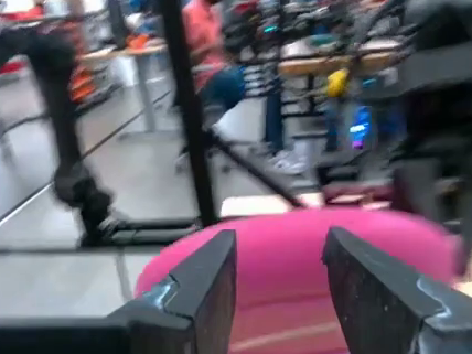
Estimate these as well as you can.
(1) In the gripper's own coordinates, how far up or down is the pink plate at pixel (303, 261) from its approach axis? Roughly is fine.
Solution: 0.02 meters down in the tool frame.
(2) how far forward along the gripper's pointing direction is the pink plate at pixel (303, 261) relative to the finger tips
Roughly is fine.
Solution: Approximately 0.03 meters.
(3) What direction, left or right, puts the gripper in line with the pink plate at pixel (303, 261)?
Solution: Right.
